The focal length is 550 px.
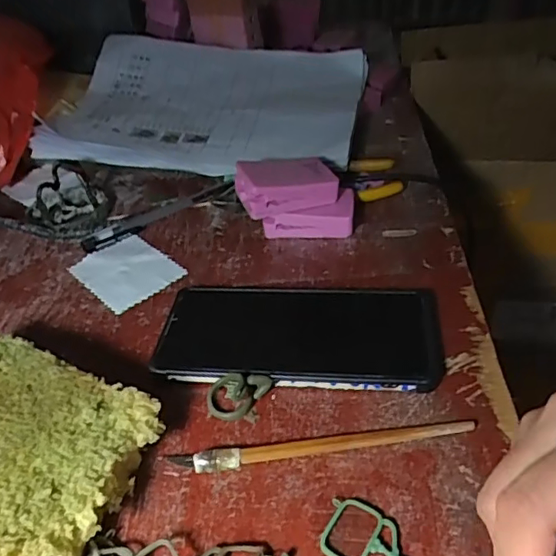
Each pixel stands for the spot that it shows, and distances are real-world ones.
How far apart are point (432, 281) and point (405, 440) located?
5.18 inches

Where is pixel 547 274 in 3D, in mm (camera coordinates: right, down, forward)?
(335, -4, 687)

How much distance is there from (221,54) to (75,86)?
0.175 meters

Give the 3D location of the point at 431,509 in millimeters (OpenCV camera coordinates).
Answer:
(70, 105, 252)

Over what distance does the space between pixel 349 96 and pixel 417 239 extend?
0.924 feet

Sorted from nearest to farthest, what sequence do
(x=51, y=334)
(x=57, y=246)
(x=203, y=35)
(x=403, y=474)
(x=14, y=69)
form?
(x=403, y=474) < (x=51, y=334) < (x=57, y=246) < (x=14, y=69) < (x=203, y=35)

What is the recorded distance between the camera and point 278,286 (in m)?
0.391

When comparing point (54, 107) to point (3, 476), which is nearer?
point (3, 476)

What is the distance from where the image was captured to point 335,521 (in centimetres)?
24.9

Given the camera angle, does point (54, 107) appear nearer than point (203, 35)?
Yes

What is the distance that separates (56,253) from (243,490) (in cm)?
27.4

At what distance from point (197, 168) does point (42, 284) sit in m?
0.174

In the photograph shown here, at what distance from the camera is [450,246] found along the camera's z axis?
0.402m

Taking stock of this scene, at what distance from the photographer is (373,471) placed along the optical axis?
27.0 centimetres

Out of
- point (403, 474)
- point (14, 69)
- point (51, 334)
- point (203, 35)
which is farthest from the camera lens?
point (203, 35)

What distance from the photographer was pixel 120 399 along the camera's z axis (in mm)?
273

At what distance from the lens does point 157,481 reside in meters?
0.276

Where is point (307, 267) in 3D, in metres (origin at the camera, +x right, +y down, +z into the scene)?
(0.021, -0.008, 0.401)

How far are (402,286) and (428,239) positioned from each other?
2.49 inches

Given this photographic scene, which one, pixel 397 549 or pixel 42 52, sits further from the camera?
pixel 42 52

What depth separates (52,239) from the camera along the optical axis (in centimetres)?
45.7

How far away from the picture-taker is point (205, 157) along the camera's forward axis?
51.8 cm

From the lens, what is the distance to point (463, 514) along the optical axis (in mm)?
248
